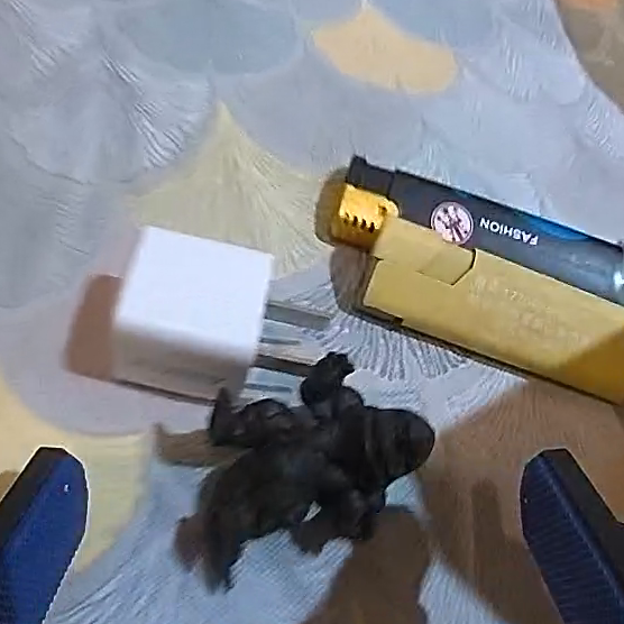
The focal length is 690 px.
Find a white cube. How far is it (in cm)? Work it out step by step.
Pixel: (192, 302)
Endpoints: (172, 392), (207, 239)
Apparent size = √((207 - 172)² + (392 - 239)²) = 157 px
True size ≈ 3.2 cm
Depth = focal length × true size / apparent size = 690 × 3.2 / 157 = 14.1 cm
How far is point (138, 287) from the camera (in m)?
0.128
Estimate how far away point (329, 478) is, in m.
0.125
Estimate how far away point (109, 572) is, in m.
0.117
